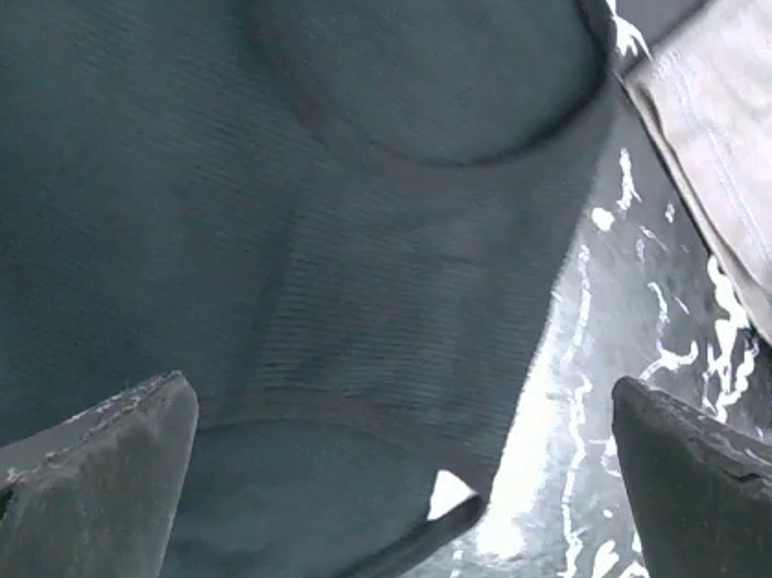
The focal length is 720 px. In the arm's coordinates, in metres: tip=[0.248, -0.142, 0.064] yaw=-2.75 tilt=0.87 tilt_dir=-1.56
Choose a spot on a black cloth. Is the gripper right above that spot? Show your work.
Black cloth: at (242, 122)
Going straight down, the gripper lands at: (327, 358)
Gap right in the image ≈ -0.023 m
Gap up in the image ≈ 0.062 m
Image right, in the arm's axes = (cos(yaw), sin(yaw)) = (cos(-2.75), sin(-2.75)) = (-0.924, -0.382)
Image up, in the arm's axes = (-sin(yaw), cos(yaw)) = (0.382, -0.924)
Move = gap right × image right + gap up × image up = -0.023 × (-0.924, -0.382) + 0.062 × (0.382, -0.924) = (0.045, -0.049) m
Goal = tip + move = (0.248, -0.142) + (0.045, -0.049) = (0.293, -0.191) m
Length of the move = √(0.045² + (-0.049)²) = 0.067 m
Lined up (within 0.02 m)? 0.067 ≥ 0.02, so no
